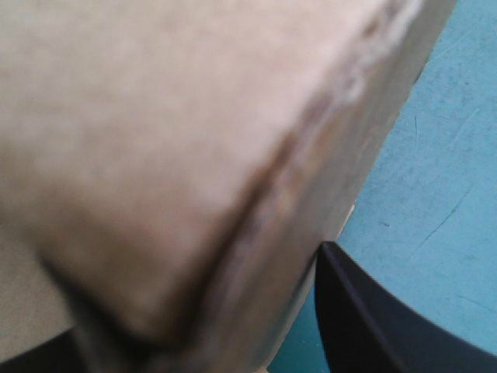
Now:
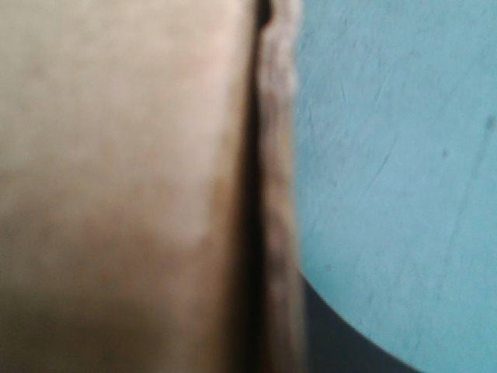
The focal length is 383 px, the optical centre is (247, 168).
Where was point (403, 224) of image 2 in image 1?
[464, 292]
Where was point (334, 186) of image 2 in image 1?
[385, 228]
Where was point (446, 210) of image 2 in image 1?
out of view
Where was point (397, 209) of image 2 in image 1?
[459, 273]
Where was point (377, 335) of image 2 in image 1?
out of view
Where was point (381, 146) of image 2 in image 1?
[450, 195]
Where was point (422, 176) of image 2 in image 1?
[495, 241]
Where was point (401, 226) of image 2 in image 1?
[460, 295]
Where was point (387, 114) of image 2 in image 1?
[462, 161]
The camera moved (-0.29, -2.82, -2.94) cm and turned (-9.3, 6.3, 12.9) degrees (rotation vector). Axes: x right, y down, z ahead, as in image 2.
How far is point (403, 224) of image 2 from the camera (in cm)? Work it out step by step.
In image 1: (464, 292)
Lens distortion: small
Corrected for the turn = (464, 292) rotated by (9.3, -6.3, -12.9) degrees = (420, 180)
Parallax in y = 180 − 224 = -44 px
Pixels from centre = 180 − 168 = 12 px
Depth = (focal length × move down − pixels from centre × move ahead) / parallax = (383 × (-2.82) − 12 × (-2.94)) / (-44) = (-1080.06 − (-35.28)) / (-44) = -1044.78 / (-44) = 23.7 cm
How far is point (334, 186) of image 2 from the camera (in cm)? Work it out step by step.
In image 1: (385, 228)
Lens distortion: small
Corrected for the turn = (385, 228) rotated by (9.3, -6.3, -12.9) degrees = (341, 139)
Parallax in y = 139 − 186 = -47 px
Pixels from centre = 139 − 168 = -29 px
Depth = (focal length × move down − pixels from centre × move ahead) / parallax = (383 × (-2.82) − (-29) × (-2.94)) / (-47) = (-1080.06 − 85.26) / (-47) = -1165.32 / (-47) = 24.8 cm
